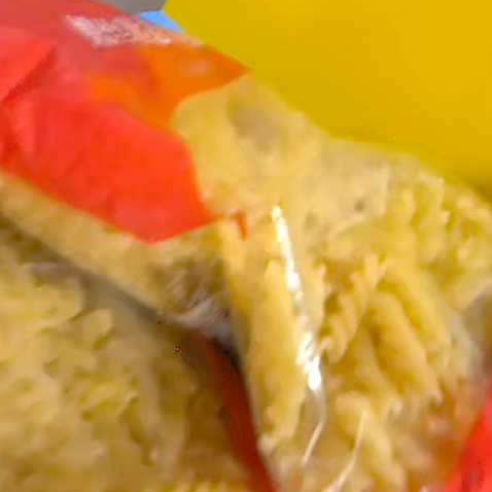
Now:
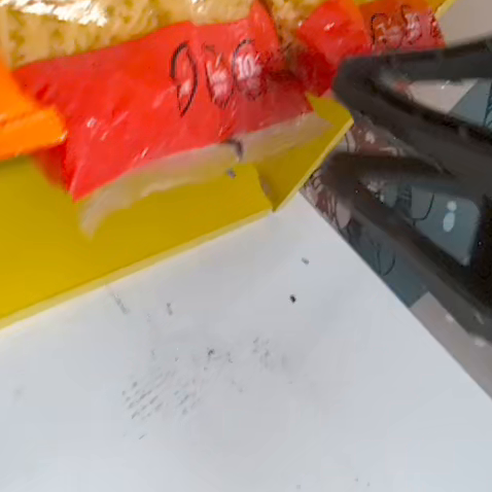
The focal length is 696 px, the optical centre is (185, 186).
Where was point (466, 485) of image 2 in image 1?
out of view
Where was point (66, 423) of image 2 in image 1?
out of view
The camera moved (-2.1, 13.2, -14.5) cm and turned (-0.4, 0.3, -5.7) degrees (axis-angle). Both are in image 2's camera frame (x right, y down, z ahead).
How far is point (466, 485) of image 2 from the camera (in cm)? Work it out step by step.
In image 1: out of view, so can't triangulate
Depth ≈ 44.1 cm
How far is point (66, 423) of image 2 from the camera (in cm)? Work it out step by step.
In image 1: out of view, so can't triangulate
Depth ≈ 33.1 cm
